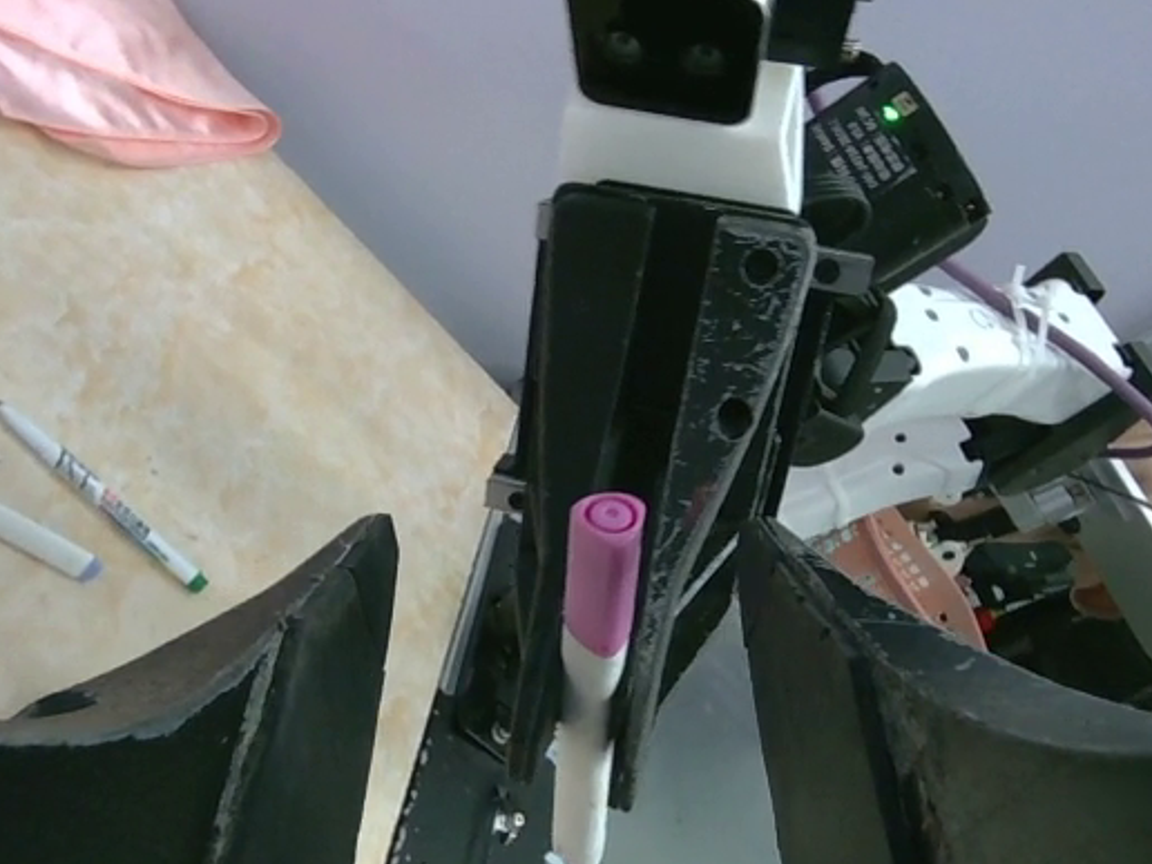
1. the small magenta pen cap at (606, 523), width
Reply in plain English.
The real-world width of the small magenta pen cap at (606, 523) is close to 12 mm.
2. What distance is the small magenta pen cap at (606, 523) from the camera at? Reply in plain English.
From the viewpoint of this photo, the small magenta pen cap at (606, 523) is 143 mm away.
